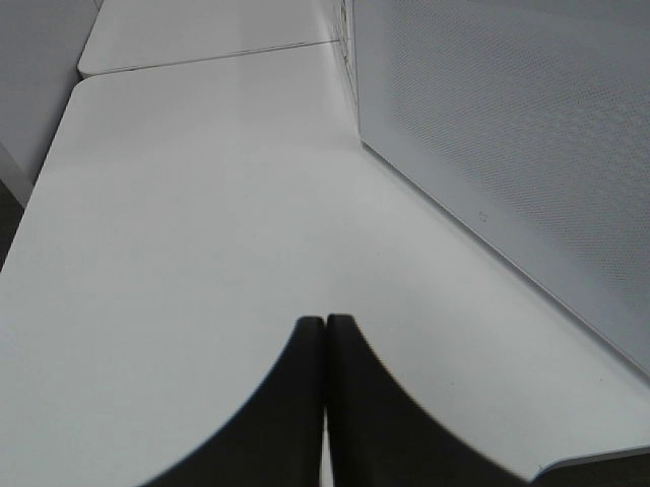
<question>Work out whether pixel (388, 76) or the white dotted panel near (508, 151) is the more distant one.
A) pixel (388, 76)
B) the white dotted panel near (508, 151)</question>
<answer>A)</answer>
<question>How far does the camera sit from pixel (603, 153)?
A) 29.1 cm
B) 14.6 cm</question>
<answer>A)</answer>
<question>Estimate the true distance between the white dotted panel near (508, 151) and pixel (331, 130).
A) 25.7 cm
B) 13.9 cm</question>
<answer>A)</answer>
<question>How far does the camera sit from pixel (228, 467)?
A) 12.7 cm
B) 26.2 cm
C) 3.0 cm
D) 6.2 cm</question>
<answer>D)</answer>
